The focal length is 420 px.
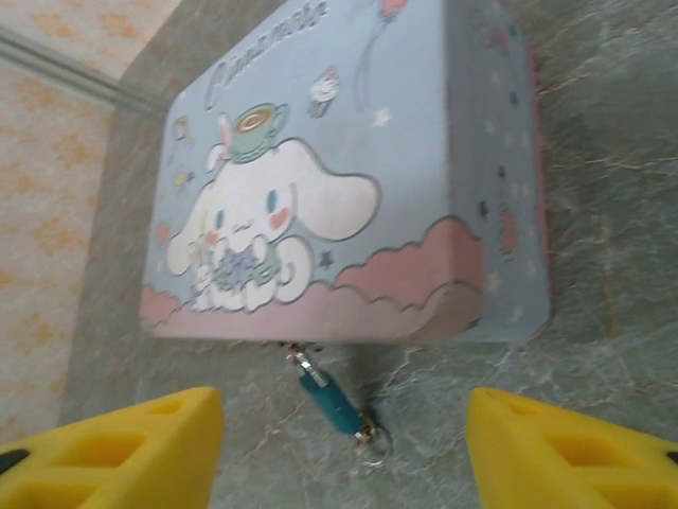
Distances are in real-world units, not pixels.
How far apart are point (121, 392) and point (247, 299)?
1.098ft

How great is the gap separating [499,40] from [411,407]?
0.140 meters

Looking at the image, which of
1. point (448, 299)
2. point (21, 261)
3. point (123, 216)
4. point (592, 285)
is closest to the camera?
point (448, 299)

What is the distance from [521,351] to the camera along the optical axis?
147 millimetres

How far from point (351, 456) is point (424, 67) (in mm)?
166

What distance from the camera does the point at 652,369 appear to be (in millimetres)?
120

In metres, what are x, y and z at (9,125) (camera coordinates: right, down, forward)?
(-0.486, -0.182, 0.597)

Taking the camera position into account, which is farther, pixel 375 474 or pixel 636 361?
pixel 375 474

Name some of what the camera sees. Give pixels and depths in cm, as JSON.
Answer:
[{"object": "teal keychain", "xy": [332, 401], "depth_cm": 16.5}]

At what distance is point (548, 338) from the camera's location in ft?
0.465

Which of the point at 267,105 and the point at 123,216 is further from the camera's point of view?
the point at 123,216

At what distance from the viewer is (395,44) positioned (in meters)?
0.115

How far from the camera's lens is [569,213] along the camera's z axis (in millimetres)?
145

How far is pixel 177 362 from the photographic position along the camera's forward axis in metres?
0.326

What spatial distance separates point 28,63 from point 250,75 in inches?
25.48

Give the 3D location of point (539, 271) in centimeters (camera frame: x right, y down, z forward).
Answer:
(6.5, 0.7, 13.6)

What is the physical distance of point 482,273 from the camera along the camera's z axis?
10.1 cm

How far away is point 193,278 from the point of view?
0.172m
